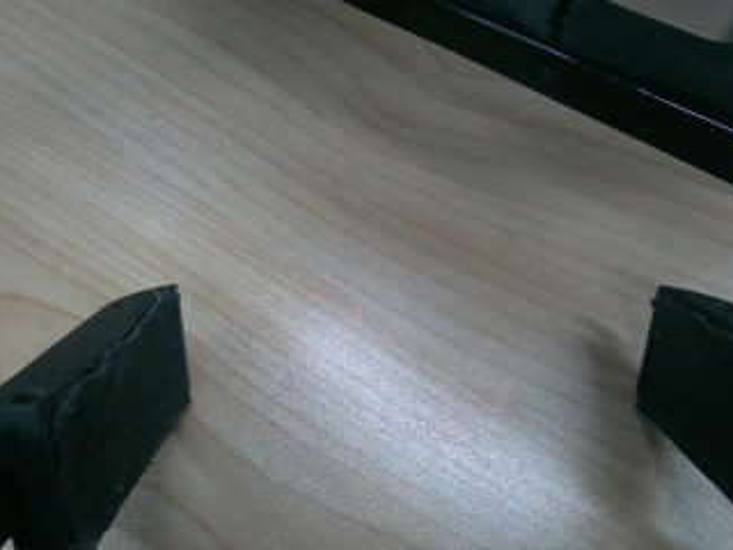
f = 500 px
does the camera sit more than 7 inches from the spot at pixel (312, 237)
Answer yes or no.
no
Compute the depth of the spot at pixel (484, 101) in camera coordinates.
5.4 inches
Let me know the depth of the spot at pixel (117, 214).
4.7 inches
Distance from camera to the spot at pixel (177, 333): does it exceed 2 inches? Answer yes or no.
yes
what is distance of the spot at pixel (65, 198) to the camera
4.8 inches
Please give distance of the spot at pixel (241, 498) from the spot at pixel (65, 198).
3.3 inches
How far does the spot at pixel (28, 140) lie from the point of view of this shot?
5.2 inches
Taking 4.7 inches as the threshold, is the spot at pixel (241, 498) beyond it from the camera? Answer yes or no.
no
